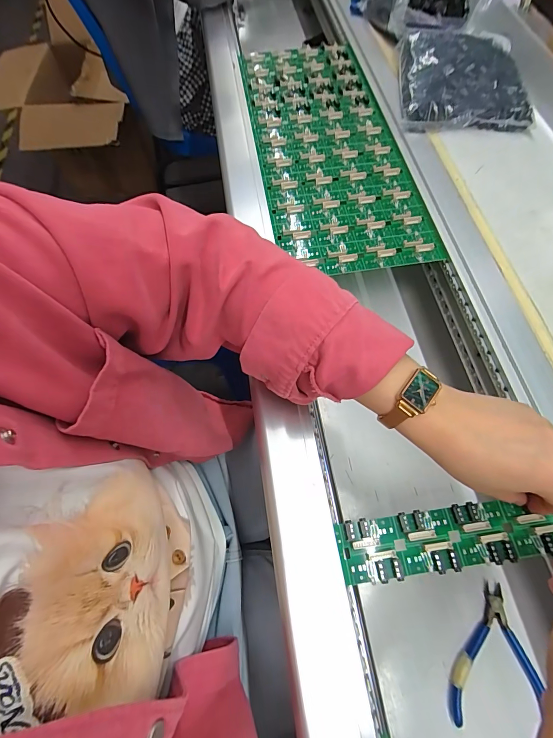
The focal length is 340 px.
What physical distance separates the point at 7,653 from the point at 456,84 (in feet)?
2.245

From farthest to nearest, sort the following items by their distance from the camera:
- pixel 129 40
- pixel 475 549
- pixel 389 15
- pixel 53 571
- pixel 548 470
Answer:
pixel 129 40, pixel 389 15, pixel 475 549, pixel 548 470, pixel 53 571

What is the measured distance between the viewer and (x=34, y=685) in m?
0.168

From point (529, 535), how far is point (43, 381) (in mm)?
349

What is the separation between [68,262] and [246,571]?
406 mm

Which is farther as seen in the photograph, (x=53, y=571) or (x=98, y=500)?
(x=98, y=500)

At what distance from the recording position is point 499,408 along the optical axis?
231mm

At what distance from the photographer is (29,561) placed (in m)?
0.166

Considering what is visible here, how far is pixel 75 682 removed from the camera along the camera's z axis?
0.588 feet

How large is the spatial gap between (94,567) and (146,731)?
0.284 feet

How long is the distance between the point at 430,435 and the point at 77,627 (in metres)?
0.235

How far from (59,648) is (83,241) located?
215 mm

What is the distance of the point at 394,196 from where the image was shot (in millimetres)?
416

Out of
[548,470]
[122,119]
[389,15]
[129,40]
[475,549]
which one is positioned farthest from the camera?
[122,119]

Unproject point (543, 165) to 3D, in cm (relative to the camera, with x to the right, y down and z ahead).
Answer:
(32.7, -24.9, 42.1)

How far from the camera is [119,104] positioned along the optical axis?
1.188 metres

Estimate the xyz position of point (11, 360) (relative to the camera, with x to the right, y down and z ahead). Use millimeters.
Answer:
(-129, -4, 167)

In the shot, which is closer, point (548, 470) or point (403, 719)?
point (548, 470)

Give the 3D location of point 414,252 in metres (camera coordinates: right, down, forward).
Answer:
(0.152, -0.129, 0.379)

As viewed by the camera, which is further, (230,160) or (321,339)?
(230,160)

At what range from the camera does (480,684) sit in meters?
0.305

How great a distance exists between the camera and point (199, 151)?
3.178 ft

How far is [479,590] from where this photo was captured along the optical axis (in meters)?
0.337
